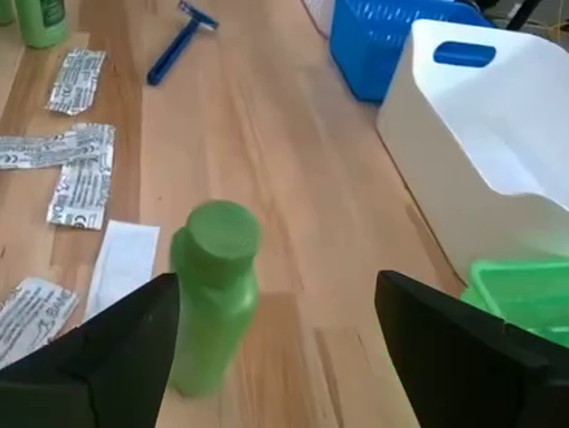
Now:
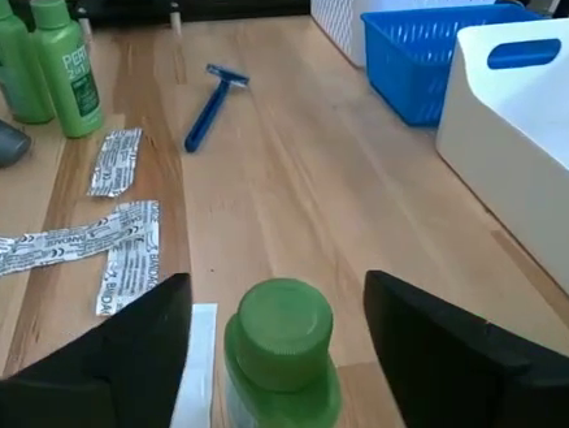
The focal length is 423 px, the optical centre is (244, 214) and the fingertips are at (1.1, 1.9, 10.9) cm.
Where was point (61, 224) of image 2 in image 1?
[16, 132]
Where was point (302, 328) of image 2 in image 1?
[237, 240]
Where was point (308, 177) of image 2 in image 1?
[258, 129]
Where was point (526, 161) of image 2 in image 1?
[443, 150]
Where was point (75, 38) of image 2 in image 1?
out of view
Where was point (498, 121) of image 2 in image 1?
[429, 111]
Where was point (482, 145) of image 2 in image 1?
[413, 128]
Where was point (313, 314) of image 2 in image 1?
[248, 232]
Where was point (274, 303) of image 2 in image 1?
[217, 218]
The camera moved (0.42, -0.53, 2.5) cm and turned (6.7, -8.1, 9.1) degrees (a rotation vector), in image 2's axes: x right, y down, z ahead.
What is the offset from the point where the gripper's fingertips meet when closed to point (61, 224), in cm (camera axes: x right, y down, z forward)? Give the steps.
In image 1: (16, 132)
Lens distortion: small, but the point shifts too little to triangulate reliably
Depth by eye ~ 26.2 cm
Right of the camera = (x - centre x) * depth / focal length = (61 - 244) * 26.2 / 423 = -11.3 cm
Down from the camera = (y - centre y) * depth / focal length = (224 - 214) * 26.2 / 423 = 0.6 cm
Offset = (right, down, depth) - fingertips = (-11.3, 0.6, 26.2) - (1.1, 1.9, 10.9) = (-12.4, -1.3, 15.3) cm
Between the fingers? no
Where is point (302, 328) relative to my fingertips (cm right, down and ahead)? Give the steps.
In image 1: (237, 240)
Lens distortion: small
Without the rotation = (237, 240) rotated by (-6.7, 8.1, -9.1) degrees = (306, 287)
Shift in y = 287 - 328 = -41 px
Pixels from centre = 287 - 214 = 73 px
Depth = (focal length * move down - pixels from centre * move ahead) / shift = (423 * (-0.53) - 73 * 2.5) / (-41) = (-224.19 - 182.5) / (-41) = -406.69 / (-41) = 9.9 cm
Right of the camera = (x - centre x) * depth / focal length = (302 - 244) * 9.9 / 423 = 1.4 cm
Down from the camera = (y - centre y) * depth / focal length = (328 - 214) * 9.9 / 423 = 2.7 cm
Offset = (right, down, depth) - fingertips = (1.4, 2.7, 9.9) - (1.1, 1.9, 10.9) = (0.3, 0.8, -1.0) cm
Between the fingers? yes
